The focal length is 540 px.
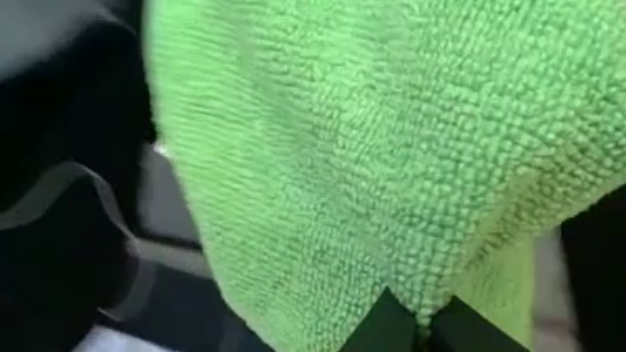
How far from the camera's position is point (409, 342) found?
0.08 m

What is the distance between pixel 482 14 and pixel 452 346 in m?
0.06

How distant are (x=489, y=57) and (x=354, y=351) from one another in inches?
2.21

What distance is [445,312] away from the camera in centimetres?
8.7

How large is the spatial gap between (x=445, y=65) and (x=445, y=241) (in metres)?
0.03

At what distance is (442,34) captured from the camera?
9.9cm

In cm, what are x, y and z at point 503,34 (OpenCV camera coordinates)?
(3.4, -2.5, 9.4)

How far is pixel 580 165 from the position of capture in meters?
0.09

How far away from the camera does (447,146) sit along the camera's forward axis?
9.5 cm

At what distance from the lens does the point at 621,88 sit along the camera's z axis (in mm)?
88

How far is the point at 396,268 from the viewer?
0.10 meters

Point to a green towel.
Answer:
[396, 117]

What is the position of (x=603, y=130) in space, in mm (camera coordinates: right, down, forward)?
(50, -8, 89)

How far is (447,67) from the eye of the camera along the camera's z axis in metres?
0.10
